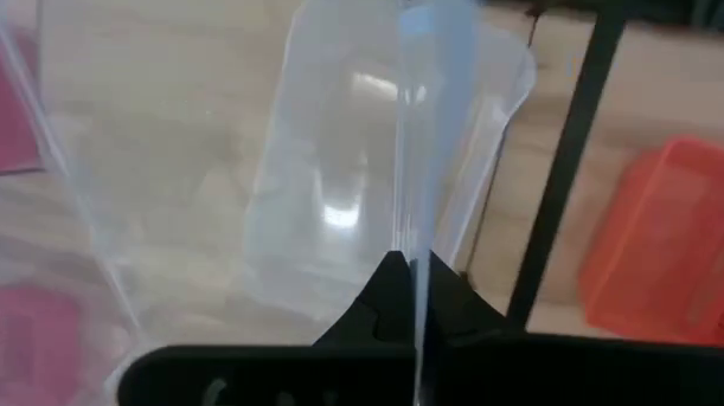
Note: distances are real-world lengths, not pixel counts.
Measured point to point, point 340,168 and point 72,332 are 0.391 m apart.
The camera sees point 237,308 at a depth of 0.409 m.
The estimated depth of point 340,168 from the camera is 0.331 m.
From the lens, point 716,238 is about 0.301 m away.
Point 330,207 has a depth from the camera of 0.344 m.
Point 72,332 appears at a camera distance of 0.449 m.
